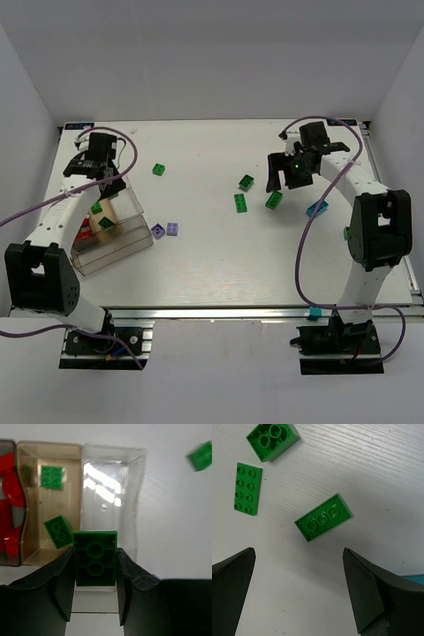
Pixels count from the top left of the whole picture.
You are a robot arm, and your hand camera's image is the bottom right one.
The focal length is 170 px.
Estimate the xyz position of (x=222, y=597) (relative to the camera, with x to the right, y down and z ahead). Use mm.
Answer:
(-51, 36, 88)

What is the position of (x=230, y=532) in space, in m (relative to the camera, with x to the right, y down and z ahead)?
(-0.136, 0.003, 0.258)

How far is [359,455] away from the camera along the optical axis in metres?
0.187

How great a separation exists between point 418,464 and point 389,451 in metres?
0.031

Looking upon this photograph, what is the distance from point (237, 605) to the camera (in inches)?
4.29

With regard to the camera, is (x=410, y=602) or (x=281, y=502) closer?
(x=410, y=602)

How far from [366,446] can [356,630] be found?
251mm

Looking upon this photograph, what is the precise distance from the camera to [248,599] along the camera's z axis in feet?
0.972

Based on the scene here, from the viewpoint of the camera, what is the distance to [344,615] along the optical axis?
25.9cm

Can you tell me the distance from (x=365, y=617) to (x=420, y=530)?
0.142 meters

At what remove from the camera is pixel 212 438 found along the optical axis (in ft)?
0.712

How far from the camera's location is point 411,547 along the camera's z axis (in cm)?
20.5

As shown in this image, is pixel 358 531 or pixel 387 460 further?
pixel 358 531

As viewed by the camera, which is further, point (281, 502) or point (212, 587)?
point (281, 502)

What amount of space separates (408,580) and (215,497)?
26.2 centimetres

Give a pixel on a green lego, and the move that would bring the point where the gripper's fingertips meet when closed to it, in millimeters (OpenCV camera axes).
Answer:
[323,517], offset (23, -34, 63)

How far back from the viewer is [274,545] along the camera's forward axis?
9.75 inches

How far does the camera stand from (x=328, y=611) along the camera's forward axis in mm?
263
